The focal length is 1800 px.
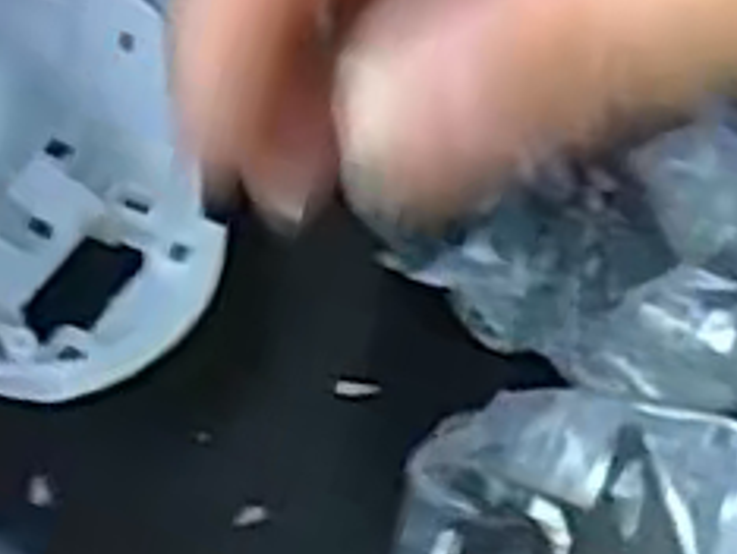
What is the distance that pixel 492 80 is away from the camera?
0.649 feet

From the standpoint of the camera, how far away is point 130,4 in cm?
28.2

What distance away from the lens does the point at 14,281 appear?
0.277 meters

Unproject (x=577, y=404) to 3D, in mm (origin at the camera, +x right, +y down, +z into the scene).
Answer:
(31, 19, 269)

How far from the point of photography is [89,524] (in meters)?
0.284

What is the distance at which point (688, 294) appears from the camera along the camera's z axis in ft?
0.955

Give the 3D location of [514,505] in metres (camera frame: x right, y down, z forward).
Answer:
(0.021, 0.033, 0.262)

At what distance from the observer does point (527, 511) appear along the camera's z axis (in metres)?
0.262

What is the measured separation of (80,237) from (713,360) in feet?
0.332

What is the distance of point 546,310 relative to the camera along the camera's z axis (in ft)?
0.931

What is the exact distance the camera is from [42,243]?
0.915 ft

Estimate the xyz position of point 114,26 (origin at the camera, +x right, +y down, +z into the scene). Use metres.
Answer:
(-0.040, -0.039, 0.283)

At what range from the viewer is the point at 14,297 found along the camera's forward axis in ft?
0.908

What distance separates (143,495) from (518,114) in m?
0.114
